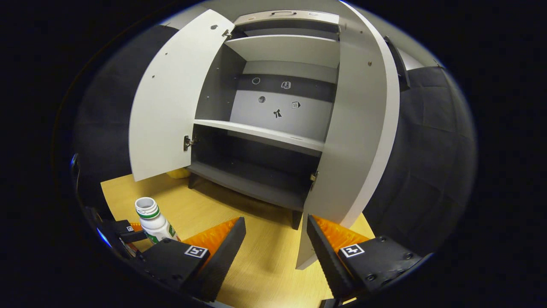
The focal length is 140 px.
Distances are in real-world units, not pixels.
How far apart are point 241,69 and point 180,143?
52.7 cm

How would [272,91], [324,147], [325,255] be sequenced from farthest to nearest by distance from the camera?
[272,91]
[324,147]
[325,255]

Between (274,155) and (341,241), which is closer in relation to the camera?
(341,241)

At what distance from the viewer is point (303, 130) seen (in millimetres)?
591

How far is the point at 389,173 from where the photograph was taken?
690 mm

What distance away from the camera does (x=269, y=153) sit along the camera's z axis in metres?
0.635

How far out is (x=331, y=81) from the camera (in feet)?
1.651

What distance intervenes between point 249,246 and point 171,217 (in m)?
0.279

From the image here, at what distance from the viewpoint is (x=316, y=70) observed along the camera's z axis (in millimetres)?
507

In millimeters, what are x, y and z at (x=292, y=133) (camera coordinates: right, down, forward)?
(80, -125, 605)

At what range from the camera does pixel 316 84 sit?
524 millimetres

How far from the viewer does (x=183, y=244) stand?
64 millimetres

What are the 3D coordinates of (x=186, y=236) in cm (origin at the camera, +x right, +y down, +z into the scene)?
(-25.9, 26.4, 27.1)

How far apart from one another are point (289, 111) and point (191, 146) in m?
0.452

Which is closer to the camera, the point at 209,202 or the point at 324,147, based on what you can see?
the point at 324,147

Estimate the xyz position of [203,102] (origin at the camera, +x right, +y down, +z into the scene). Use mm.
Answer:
(-279, -245, 441)

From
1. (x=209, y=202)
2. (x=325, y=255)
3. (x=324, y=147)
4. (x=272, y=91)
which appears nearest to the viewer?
(x=325, y=255)

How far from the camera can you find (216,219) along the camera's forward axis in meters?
0.387

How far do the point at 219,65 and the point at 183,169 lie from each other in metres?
0.547

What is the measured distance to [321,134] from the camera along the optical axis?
0.578 metres

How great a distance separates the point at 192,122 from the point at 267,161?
15.29 inches

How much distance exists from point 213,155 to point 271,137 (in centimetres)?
36.5

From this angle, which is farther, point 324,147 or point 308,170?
point 308,170
